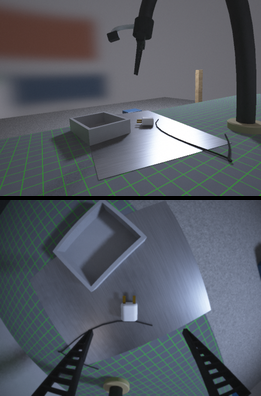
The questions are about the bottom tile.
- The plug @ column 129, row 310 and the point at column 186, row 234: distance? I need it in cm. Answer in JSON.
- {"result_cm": 96.2}
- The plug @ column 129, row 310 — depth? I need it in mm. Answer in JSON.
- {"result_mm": 272}
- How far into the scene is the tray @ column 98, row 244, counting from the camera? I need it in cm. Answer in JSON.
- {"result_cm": 25.7}
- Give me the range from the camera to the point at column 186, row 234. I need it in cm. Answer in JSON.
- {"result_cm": 89.6}
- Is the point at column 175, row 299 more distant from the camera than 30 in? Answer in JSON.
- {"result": false}
